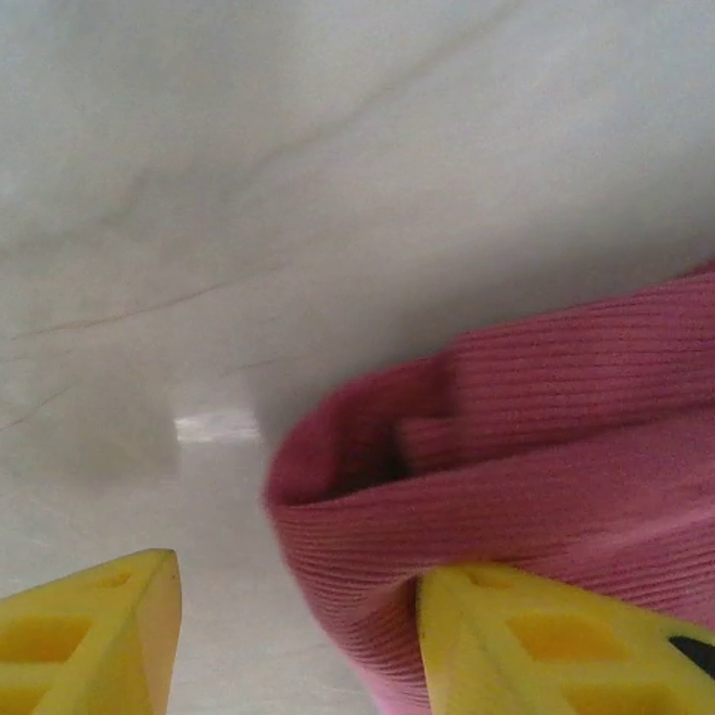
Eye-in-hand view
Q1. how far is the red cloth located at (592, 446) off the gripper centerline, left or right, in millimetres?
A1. About 42 millimeters to the right, I think.

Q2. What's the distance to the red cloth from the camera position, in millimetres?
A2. That's 84 millimeters.

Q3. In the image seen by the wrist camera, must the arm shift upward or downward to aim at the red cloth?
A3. Up, toward the red cloth.

